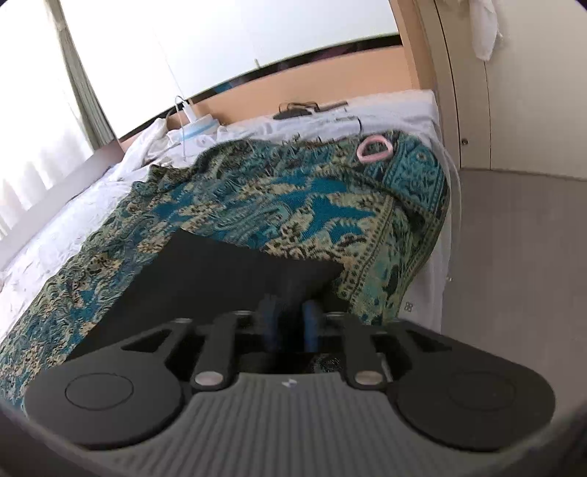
<question>does the point at column 300, row 165 sit further than 20 inches away from the lens
Answer yes or no.</question>
<answer>no</answer>
<question>Looking at this photo, what's the depth of the point at column 291, row 155?</question>
<answer>15.1 inches</answer>
<question>Estimate the distance from the camera to the point at column 173, row 46.</question>
<answer>27.8 inches</answer>
<question>How do the point at column 349, row 264 and the point at column 429, row 233 compare, which is closer to the camera?</question>
<answer>the point at column 349, row 264</answer>
